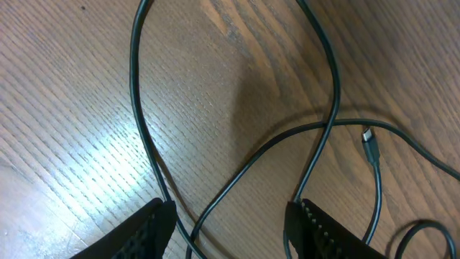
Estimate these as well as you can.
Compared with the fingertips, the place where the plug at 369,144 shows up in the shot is higher.
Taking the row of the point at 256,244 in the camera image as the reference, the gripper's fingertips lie above it.
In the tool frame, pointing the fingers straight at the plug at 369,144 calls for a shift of 113 mm to the right and 22 mm down.
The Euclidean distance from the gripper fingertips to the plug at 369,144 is 149 mm.
